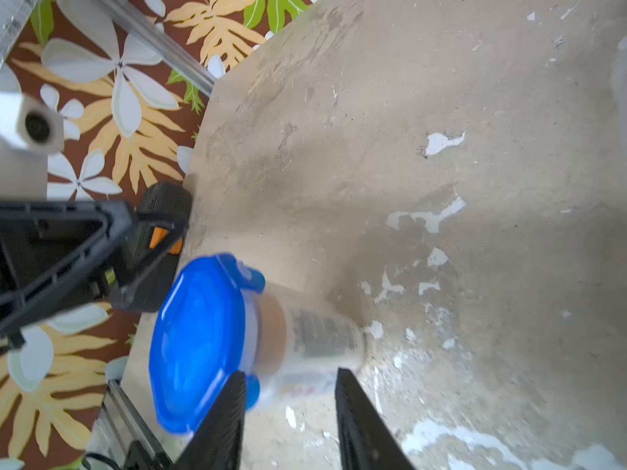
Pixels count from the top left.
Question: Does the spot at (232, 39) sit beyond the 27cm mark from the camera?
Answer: yes

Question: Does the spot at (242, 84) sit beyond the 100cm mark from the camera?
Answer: no

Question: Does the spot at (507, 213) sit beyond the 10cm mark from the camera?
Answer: yes

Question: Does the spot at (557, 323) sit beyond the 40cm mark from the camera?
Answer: no

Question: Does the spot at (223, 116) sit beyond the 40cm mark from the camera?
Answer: yes

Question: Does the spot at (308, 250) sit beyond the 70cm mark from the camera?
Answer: no

